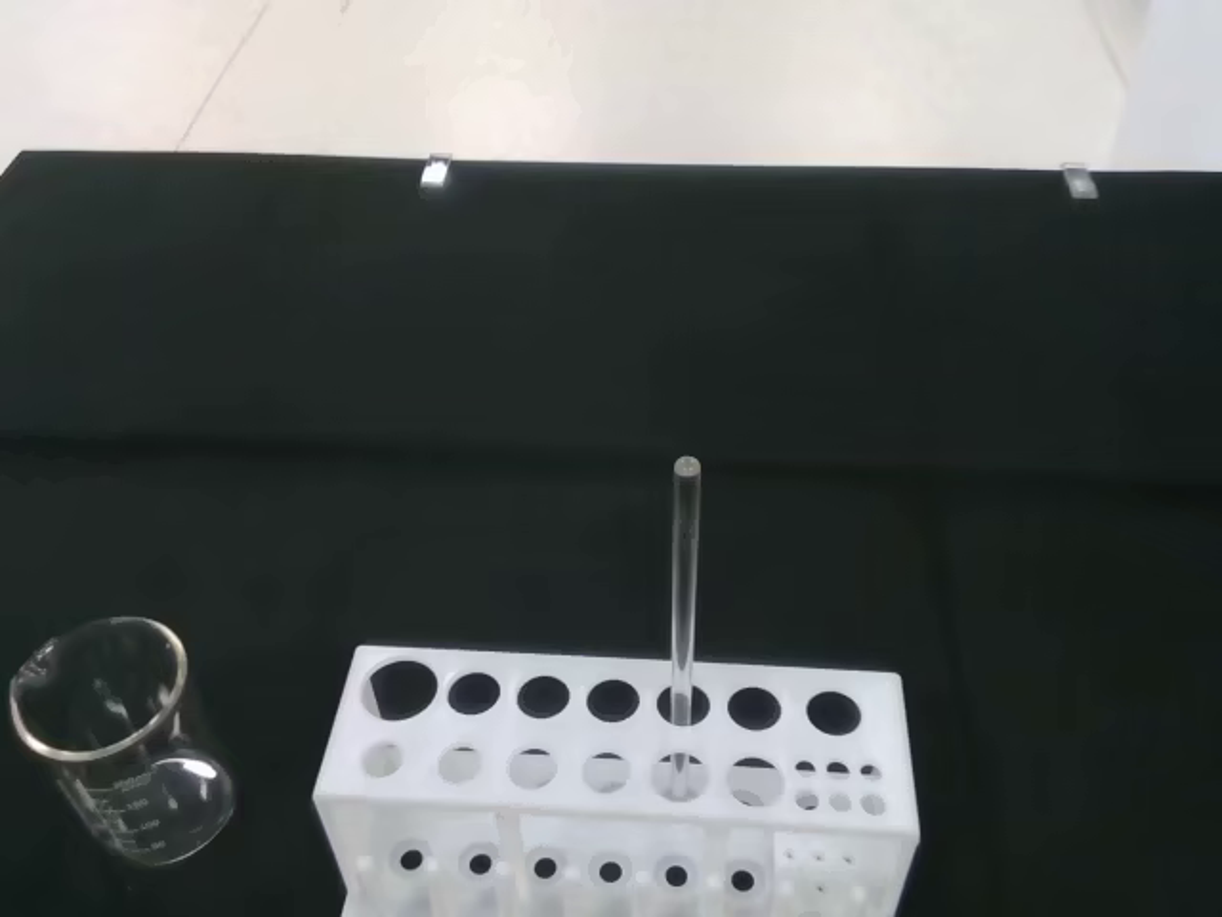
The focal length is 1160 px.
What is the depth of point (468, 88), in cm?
149.4
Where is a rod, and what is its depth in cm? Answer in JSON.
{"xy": [684, 516], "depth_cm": 35.3}
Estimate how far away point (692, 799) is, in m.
0.452
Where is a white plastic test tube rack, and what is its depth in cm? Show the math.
Location: (499, 784)
Opposite edges: (317, 781), (911, 781)
Apparent size = 911 − 317 = 594 px
Actual size ≈ 22.5 cm
Depth = focal length × actual size ÷ apparent size = 1160 × 22.5 ÷ 594 = 43.9 cm
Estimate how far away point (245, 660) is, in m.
0.596
